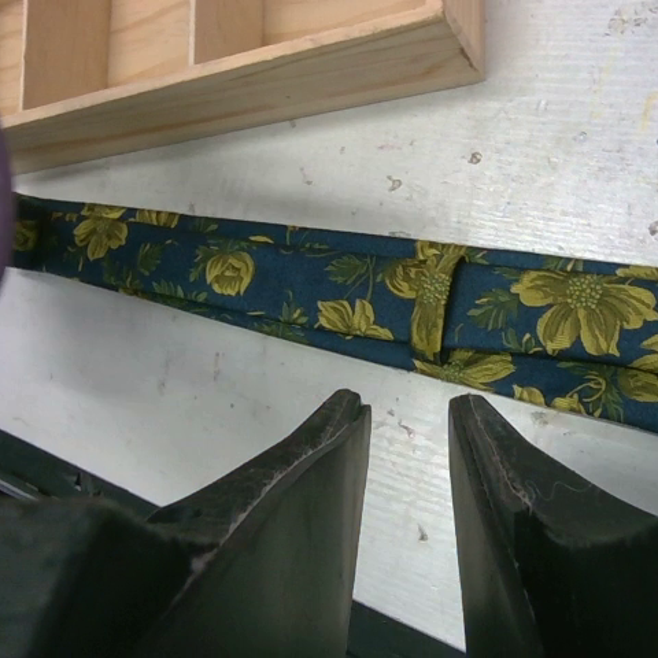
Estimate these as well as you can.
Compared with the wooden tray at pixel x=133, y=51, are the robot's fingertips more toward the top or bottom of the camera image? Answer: The robot's fingertips are nearer the bottom of the camera image than the wooden tray at pixel x=133, y=51.
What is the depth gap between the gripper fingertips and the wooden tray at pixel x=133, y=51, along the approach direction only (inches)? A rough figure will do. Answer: It's 10 inches.
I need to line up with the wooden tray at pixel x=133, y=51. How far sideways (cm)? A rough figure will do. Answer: Best guess: 15 centimetres left.
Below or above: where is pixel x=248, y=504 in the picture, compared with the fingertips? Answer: In the picture, pixel x=248, y=504 is below the fingertips.
